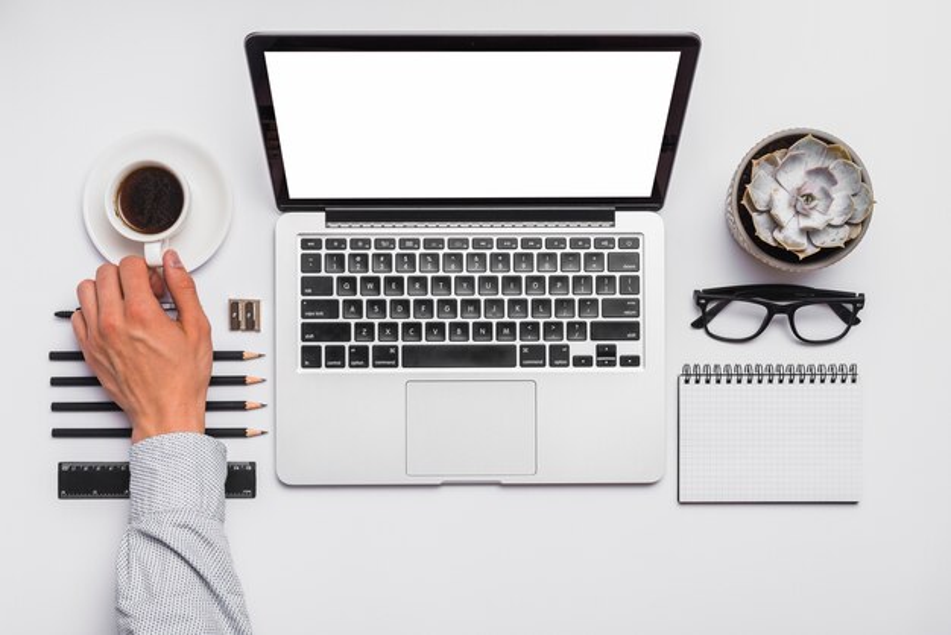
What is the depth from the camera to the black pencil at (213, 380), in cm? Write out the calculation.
Opposite edges: (49, 382), (265, 379)
Physical size across the view ≈ 25.8 cm
Apparent size = √((265 - 49)² + (382 - 379)²) = 216 px
Focal length ≈ 670 px
Depth = focal length × physical size / apparent size = 670 × 25.8 / 216 = 80.0 cm
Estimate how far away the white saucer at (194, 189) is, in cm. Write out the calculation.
Opposite edges: (81, 202), (231, 202)
Physical size across the view ≈ 17.7 cm
Apparent size = 231 - 81 = 150 px
Depth = focal length × physical size / apparent size = 670 × 17.7 / 150 = 79.1 cm
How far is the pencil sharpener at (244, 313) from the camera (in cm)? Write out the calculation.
Opposite edges: (244, 299), (244, 332)
Physical size across the view ≈ 4.0 cm
Apparent size = 332 - 299 = 33 px
Depth = focal length × physical size / apparent size = 670 × 4.0 / 33 = 81.2 cm
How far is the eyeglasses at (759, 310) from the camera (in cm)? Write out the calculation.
Opposite edges: (695, 306), (864, 308)
Physical size across the view ≈ 20.5 cm
Apparent size = √((864 - 695)² + (308 - 306)²) = 169 px
Depth = focal length × physical size / apparent size = 670 × 20.5 / 169 = 81.3 cm
